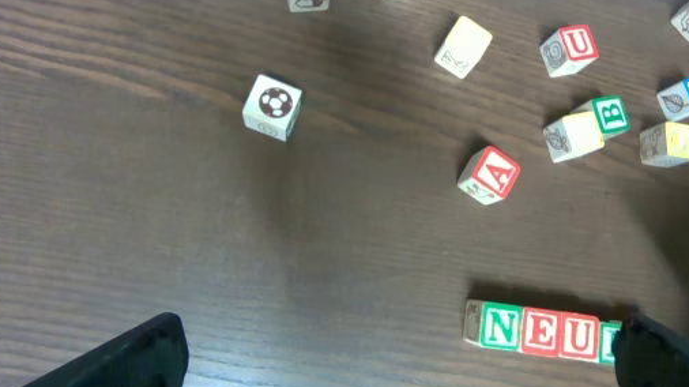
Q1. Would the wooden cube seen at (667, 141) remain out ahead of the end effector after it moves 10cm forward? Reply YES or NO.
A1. YES.

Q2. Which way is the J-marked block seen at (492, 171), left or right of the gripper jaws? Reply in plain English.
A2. To center on the J-marked block seen at (492, 171), the arm must translate right.

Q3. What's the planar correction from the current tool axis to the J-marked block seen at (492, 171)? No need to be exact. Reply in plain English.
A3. In the end effector's frame, pointing the fingers straight at the J-marked block seen at (492, 171) calls for a shift of 7cm right and 6cm down.

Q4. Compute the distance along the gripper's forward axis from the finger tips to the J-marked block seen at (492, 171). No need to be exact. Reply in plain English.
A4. Projected onto the approach axis, the distance from the fingertips to the J-marked block seen at (492, 171) comes to 22cm.

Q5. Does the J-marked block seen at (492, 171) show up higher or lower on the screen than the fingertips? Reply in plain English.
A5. The J-marked block seen at (492, 171) is higher in the camera image.

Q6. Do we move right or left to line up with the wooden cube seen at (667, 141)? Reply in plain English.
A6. In the photo, the wooden cube seen at (667, 141) is found to the right of the gripper.

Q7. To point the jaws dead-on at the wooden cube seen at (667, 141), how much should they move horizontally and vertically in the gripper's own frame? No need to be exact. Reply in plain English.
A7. The sideways and vertical offset from the gripper's axis to the wooden cube seen at (667, 141) is 22cm right and 6cm down.

